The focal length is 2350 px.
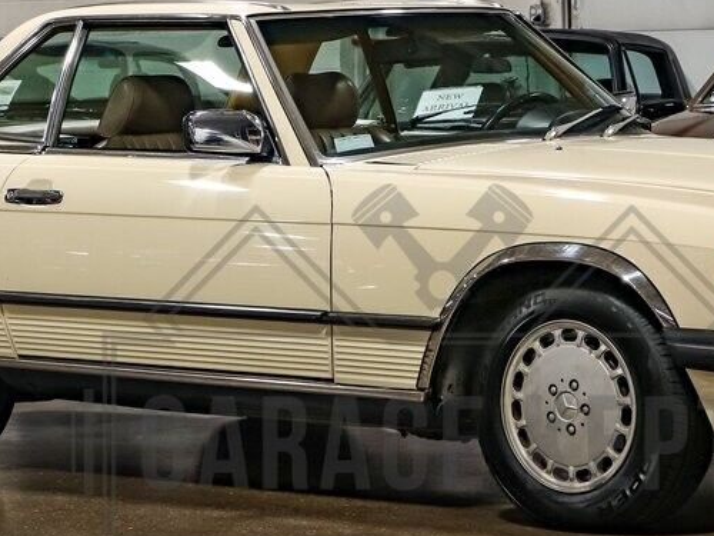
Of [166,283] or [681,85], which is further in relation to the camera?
[681,85]

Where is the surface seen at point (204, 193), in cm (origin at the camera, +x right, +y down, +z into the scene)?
(-45, -22, 701)

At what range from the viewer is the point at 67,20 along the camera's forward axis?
7735 mm

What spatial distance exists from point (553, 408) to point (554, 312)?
263 mm

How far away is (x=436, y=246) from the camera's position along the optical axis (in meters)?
6.54

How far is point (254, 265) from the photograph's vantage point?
6.89 m

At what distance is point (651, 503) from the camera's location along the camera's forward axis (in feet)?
20.6

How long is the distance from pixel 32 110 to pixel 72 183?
0.50 metres

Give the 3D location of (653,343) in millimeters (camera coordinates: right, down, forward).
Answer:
(782, 200, 6182)

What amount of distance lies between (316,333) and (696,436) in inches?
47.4

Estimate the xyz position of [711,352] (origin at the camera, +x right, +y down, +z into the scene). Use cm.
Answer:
(92, 22, 607)

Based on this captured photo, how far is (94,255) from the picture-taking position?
23.8 feet

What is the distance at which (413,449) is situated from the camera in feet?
26.4

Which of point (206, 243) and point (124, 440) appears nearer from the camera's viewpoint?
point (206, 243)

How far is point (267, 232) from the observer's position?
22.5ft

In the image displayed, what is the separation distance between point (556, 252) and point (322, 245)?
0.76m

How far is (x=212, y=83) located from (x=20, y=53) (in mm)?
770

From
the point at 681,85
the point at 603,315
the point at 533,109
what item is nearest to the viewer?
the point at 603,315

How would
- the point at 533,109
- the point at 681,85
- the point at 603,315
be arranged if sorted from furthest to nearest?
the point at 681,85 > the point at 533,109 > the point at 603,315

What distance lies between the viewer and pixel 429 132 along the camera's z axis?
7167 millimetres

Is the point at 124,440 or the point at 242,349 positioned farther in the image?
the point at 124,440

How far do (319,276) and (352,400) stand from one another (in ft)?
1.22

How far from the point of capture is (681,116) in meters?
10.2
